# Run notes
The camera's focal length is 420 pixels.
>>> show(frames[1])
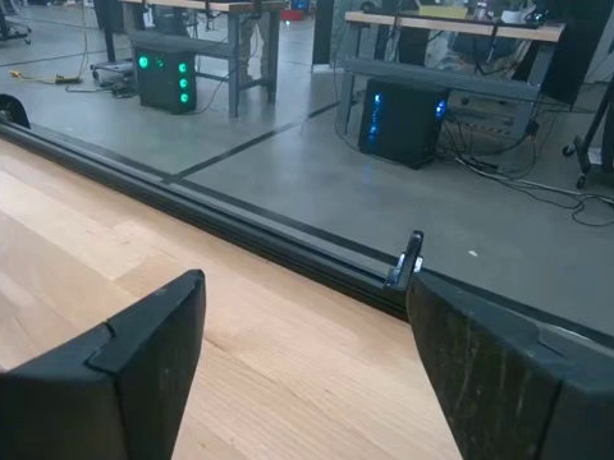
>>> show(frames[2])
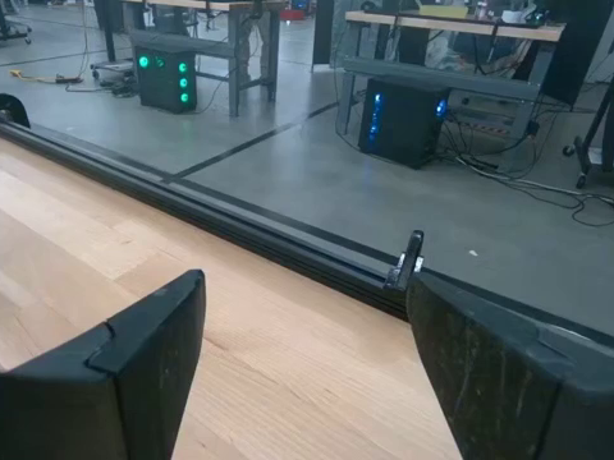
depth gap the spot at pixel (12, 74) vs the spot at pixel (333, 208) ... 1.8 m
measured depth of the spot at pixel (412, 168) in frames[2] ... 2.7 m
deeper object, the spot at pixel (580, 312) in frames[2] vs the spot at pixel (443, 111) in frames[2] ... the spot at pixel (443, 111) in frames[2]
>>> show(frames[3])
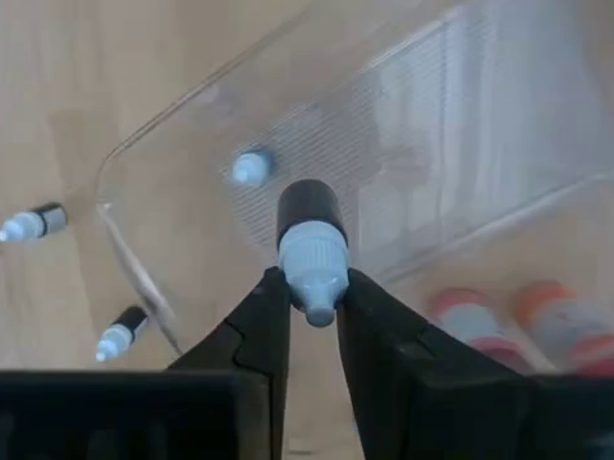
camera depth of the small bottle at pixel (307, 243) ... 0.1 m
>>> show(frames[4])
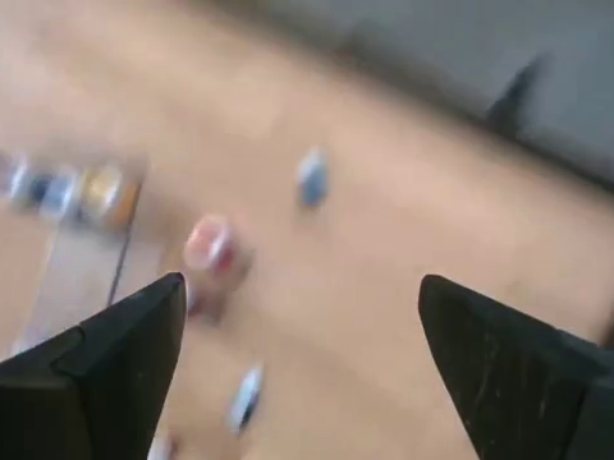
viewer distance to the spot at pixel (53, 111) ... 0.4 m
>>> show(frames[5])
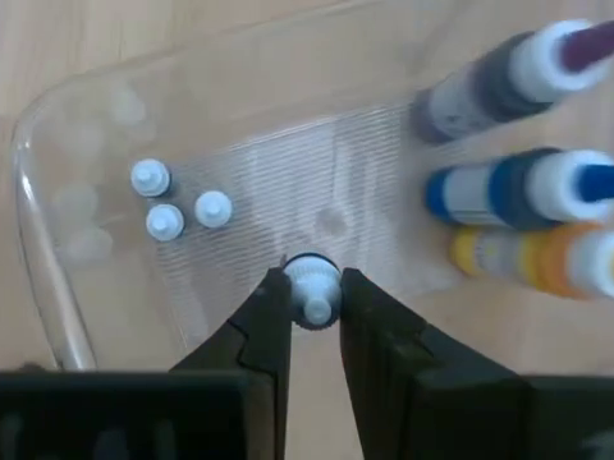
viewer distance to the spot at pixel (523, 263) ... 0.2 m
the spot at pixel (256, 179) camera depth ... 0.2 m
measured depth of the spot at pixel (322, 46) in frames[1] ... 4.7 m
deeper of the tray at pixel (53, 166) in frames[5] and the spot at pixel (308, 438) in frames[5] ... the spot at pixel (308, 438) in frames[5]
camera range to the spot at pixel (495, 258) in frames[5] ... 0.2 m
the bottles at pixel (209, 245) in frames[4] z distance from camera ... 0.3 m
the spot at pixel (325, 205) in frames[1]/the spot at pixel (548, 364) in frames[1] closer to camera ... the spot at pixel (548, 364) in frames[1]
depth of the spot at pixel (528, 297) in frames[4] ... 0.4 m
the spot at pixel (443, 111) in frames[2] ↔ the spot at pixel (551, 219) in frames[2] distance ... 0.8 m
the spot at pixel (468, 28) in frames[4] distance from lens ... 0.4 m
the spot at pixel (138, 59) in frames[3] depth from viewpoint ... 0.2 m
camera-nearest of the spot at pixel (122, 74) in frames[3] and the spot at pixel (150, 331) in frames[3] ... the spot at pixel (122, 74) in frames[3]
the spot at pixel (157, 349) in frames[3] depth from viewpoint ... 0.3 m
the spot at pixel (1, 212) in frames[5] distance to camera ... 0.2 m
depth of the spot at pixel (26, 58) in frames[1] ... 4.4 m
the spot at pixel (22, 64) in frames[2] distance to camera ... 4.3 m
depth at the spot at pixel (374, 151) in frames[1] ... 2.8 m
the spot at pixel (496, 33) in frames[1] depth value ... 2.3 m
